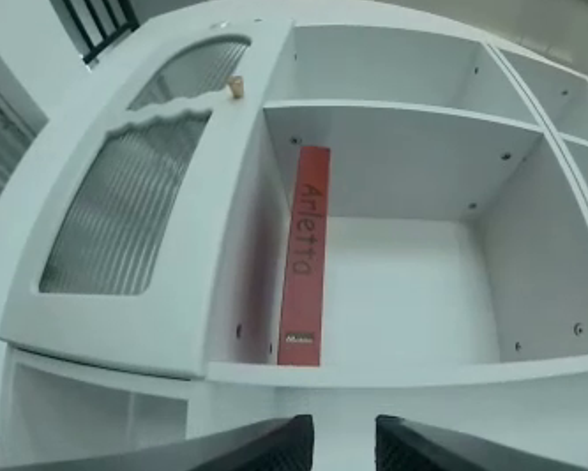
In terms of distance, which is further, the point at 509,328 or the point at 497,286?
the point at 497,286

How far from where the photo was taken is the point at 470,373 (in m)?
0.155

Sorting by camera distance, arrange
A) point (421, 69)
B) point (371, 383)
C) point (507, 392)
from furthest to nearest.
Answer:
point (421, 69)
point (507, 392)
point (371, 383)

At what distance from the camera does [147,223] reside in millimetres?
268

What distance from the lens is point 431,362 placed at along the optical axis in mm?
358

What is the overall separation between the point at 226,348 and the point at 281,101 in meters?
0.302

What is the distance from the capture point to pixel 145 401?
0.402 metres

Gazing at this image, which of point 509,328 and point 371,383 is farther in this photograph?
point 509,328

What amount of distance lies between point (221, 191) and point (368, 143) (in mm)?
222

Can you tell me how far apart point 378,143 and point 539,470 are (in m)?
0.386

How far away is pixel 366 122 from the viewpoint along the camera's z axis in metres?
0.338

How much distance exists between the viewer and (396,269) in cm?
45.1

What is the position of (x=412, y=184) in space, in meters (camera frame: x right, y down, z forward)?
(0.195, -0.091, 0.420)

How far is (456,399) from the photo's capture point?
0.319 meters

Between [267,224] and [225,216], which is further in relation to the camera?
[267,224]

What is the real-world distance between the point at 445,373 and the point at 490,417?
30.3 cm

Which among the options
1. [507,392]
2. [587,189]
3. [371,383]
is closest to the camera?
[371,383]

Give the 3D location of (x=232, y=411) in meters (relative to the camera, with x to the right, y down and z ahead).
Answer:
(-0.063, 0.159, 0.214)

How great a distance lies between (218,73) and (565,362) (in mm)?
573

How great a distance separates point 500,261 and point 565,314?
177 millimetres

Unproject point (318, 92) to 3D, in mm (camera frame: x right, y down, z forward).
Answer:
(50, -346, 620)

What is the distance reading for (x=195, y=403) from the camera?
17.7 centimetres

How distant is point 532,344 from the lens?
0.263 meters
